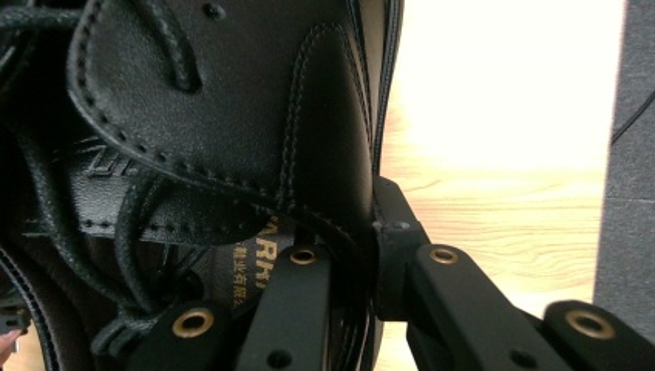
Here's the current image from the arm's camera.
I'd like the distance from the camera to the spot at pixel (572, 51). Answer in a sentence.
The spot at pixel (572, 51) lies at roughly 29.8 centimeters from the camera.
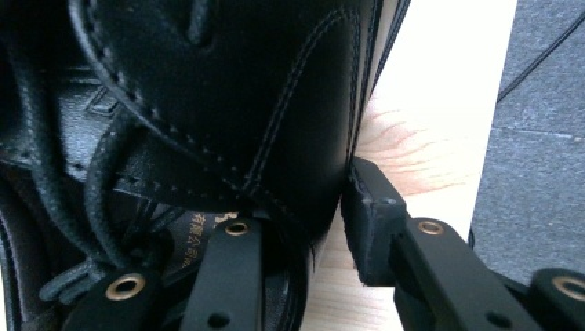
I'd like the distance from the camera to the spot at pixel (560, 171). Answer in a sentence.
The spot at pixel (560, 171) lies at roughly 80.0 centimeters from the camera.
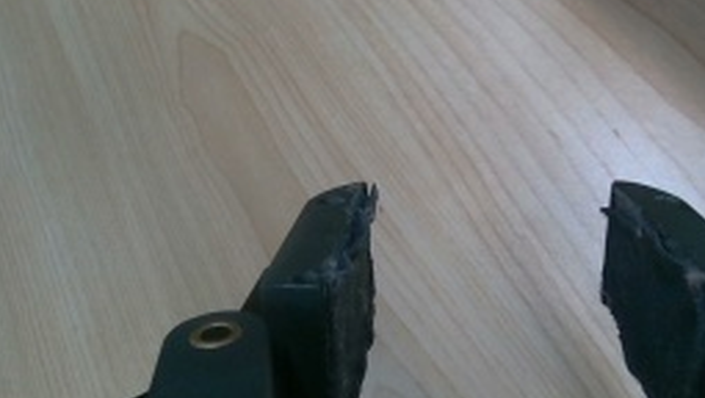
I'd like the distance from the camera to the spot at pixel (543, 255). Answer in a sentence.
The spot at pixel (543, 255) lies at roughly 15.7 centimeters from the camera.
